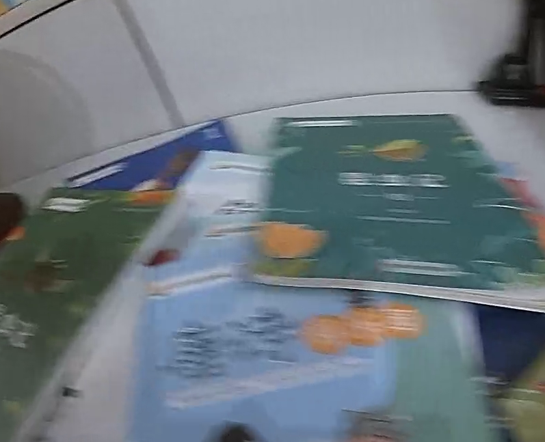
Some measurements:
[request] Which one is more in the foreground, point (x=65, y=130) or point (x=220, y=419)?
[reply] Point (x=220, y=419).
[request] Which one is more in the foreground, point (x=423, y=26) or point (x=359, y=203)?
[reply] Point (x=359, y=203).
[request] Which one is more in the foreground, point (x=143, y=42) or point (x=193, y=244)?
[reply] Point (x=193, y=244).
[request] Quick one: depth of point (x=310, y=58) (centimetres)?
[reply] 39.5cm.
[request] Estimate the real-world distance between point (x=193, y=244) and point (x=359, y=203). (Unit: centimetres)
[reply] 10.8cm.
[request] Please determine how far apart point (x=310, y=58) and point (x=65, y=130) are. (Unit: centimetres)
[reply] 26.5cm.
